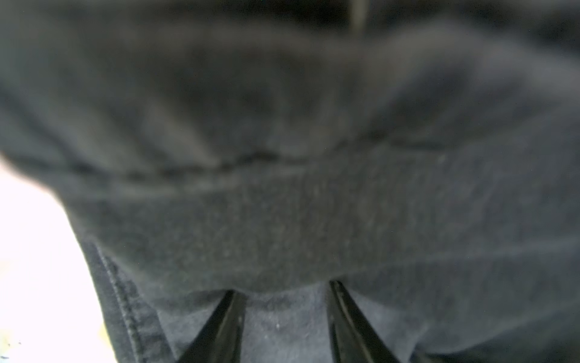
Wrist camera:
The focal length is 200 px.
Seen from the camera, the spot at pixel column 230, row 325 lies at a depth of 73 millimeters.
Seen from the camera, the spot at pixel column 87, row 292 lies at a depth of 98 millimeters.
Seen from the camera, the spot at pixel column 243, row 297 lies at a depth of 91 millimeters.
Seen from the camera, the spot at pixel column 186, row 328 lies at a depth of 96 millimeters.
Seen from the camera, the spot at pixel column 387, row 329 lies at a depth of 108 millimeters.
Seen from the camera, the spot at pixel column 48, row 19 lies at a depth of 63 millimeters.
